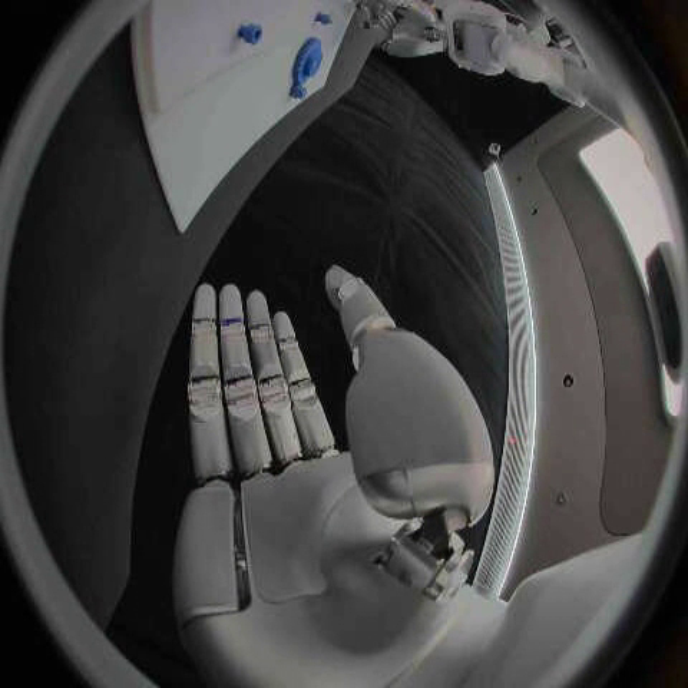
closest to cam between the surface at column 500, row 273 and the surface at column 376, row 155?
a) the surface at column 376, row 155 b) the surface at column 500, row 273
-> a)
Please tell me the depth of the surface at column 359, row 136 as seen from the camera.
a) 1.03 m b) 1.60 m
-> a)
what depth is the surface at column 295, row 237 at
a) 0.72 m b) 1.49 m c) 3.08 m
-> a)
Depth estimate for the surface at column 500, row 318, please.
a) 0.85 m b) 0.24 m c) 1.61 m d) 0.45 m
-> c)
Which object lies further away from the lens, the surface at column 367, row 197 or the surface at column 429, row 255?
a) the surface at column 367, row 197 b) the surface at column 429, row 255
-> b)
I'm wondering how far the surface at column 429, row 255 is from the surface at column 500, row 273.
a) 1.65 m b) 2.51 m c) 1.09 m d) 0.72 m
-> a)
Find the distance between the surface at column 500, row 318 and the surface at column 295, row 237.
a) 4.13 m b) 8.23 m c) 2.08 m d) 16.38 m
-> c)
